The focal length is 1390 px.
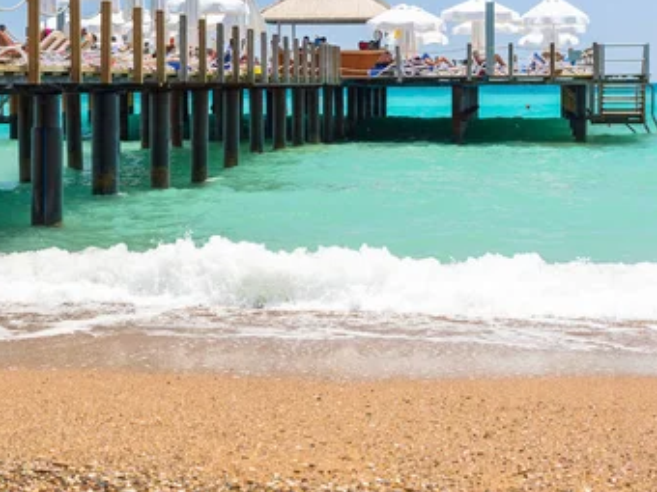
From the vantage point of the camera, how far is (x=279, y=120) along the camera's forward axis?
33206 millimetres

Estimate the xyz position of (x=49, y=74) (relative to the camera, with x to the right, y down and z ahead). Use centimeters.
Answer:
(-335, -206, 1655)

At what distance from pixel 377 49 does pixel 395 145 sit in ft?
9.67

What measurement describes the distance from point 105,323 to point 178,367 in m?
1.98

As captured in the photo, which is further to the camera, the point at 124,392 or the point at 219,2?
the point at 219,2

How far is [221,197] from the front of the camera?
22125 millimetres

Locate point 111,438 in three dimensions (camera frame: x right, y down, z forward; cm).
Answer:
(-101, 90, 645)

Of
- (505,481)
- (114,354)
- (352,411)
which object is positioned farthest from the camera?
(114,354)

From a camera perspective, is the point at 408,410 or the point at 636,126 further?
the point at 636,126

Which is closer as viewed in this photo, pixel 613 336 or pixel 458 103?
pixel 613 336

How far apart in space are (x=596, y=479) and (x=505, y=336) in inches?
162

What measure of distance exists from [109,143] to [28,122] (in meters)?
9.67

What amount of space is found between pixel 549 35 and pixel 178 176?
17.7m

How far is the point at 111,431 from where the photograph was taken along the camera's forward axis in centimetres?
662

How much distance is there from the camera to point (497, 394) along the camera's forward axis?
785cm

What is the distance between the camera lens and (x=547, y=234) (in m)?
18.8

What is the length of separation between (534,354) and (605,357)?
0.47 m

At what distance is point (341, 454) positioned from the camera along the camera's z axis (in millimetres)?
6337

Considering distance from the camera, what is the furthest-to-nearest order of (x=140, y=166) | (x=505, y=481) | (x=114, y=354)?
(x=140, y=166)
(x=114, y=354)
(x=505, y=481)

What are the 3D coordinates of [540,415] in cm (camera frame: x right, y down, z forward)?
(109, 87, 725)

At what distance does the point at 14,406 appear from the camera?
7168 millimetres

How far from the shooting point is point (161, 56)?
20.4 meters

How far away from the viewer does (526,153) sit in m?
35.4
